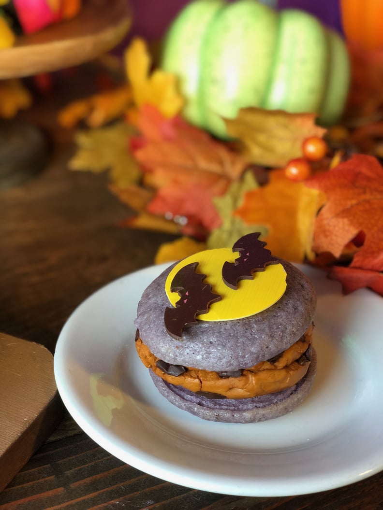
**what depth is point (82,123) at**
27.4 inches

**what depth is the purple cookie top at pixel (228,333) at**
13.2 inches

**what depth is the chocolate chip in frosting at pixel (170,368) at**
13.6 inches

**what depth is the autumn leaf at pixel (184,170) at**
20.3 inches

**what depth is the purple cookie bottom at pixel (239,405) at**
13.9 inches

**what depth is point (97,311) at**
15.9 inches

